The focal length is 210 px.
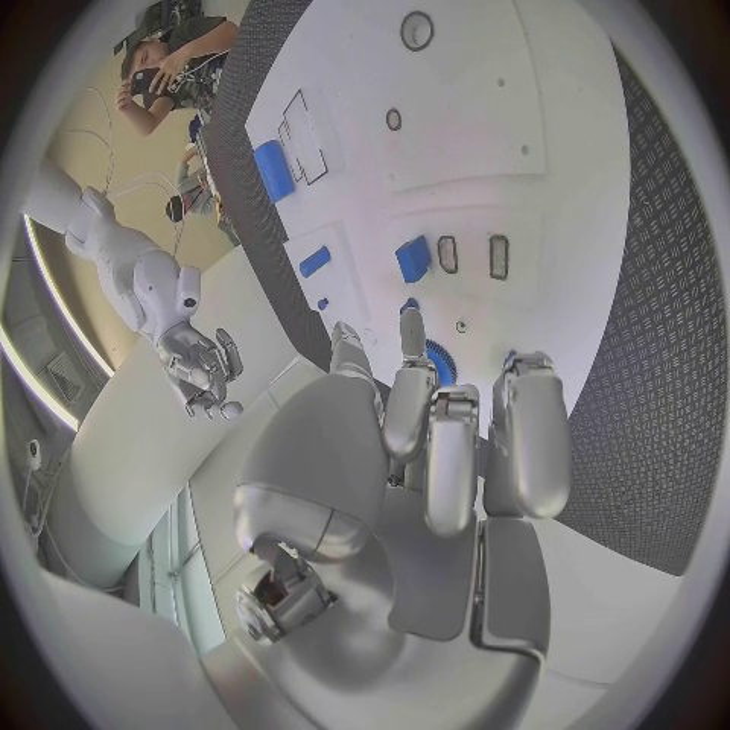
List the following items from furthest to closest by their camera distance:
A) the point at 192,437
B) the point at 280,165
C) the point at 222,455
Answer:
the point at 222,455 → the point at 192,437 → the point at 280,165

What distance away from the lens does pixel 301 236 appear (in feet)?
0.79

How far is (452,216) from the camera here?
0.377ft

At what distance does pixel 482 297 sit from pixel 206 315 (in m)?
1.40

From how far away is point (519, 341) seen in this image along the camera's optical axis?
0.13 meters

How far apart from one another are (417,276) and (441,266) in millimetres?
24

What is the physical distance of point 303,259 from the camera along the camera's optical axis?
26.2cm

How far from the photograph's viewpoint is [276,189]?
187 mm

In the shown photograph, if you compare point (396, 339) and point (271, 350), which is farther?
point (271, 350)

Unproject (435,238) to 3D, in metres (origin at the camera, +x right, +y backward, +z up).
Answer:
(0.048, -0.132, 0.075)

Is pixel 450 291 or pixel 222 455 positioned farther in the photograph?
pixel 222 455

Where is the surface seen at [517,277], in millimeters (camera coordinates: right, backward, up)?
(94, -106, 47)

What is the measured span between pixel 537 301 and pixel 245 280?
4.609 feet

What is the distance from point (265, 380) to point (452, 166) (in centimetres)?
156.1

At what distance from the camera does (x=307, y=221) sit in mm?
220

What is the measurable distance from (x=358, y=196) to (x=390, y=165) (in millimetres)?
43

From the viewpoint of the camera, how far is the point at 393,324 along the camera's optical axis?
0.734ft

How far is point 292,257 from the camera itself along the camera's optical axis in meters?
0.28

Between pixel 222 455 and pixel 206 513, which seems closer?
pixel 206 513

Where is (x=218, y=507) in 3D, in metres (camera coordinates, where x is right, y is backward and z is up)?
(-0.988, -1.040, -0.723)

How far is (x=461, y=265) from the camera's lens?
130 mm

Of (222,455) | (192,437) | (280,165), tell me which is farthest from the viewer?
(222,455)

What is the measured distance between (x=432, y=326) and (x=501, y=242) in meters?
0.09
